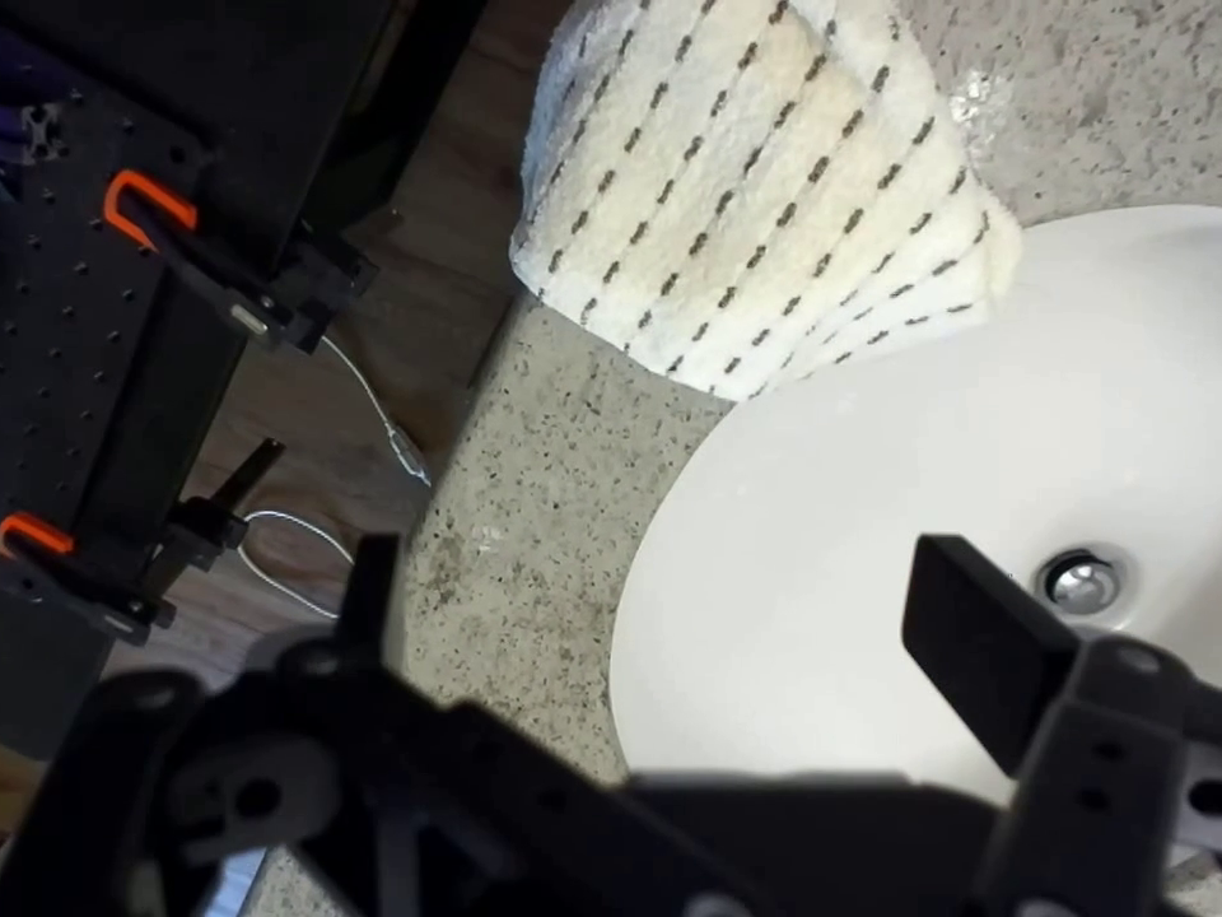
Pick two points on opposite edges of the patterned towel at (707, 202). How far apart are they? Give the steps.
True span ≈ 17.6 cm
Opposite edges: (523, 202), (1001, 202)
Span in the image = 1001 - 523 = 478 px
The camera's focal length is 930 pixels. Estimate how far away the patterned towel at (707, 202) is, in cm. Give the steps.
Distance = focal length × true span / span in the image = 930 × 17.6 / 478 = 34.2 cm
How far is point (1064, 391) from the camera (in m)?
0.478
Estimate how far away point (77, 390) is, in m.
0.486
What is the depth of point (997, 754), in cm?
13.4
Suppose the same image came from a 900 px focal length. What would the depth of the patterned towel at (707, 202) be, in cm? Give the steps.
Distance = focal length × true span / span in the image = 900 × 17.6 / 478 = 33.1 cm
